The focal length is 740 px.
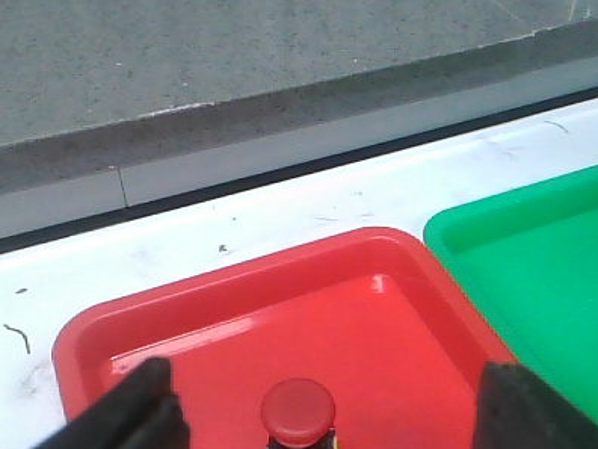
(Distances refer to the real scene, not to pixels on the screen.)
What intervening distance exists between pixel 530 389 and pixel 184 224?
52.0 cm

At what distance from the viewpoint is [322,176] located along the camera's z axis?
65.3cm

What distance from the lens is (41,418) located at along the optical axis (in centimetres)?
46.8

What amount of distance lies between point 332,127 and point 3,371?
1.043 ft

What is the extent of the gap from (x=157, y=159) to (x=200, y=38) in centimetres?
12.3

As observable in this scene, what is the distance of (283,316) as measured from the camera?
0.524 metres

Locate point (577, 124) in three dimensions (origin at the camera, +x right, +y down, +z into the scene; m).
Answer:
(0.269, -0.096, 0.707)

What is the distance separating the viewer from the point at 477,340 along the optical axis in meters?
0.467

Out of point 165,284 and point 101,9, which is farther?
point 101,9

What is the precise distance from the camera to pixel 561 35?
2.154ft

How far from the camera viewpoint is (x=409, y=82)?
62.4 centimetres

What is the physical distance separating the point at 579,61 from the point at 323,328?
0.386 meters

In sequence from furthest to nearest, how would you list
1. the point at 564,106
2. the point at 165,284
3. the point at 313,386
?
the point at 564,106, the point at 165,284, the point at 313,386

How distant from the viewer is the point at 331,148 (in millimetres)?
654

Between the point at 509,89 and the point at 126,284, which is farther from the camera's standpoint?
the point at 509,89

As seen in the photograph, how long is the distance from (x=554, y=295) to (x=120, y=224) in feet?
1.125

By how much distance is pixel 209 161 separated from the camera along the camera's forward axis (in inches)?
24.00

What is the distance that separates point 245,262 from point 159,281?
0.246 ft

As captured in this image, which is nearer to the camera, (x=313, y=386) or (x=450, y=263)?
(x=313, y=386)

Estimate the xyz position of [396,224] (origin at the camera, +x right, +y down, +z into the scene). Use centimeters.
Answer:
(8.0, 0.0, 60.0)

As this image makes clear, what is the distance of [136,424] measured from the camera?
0.095 m

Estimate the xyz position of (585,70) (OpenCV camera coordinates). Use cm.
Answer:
(28.1, -15.1, 71.9)

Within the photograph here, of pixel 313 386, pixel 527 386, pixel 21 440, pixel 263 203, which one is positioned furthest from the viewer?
pixel 263 203
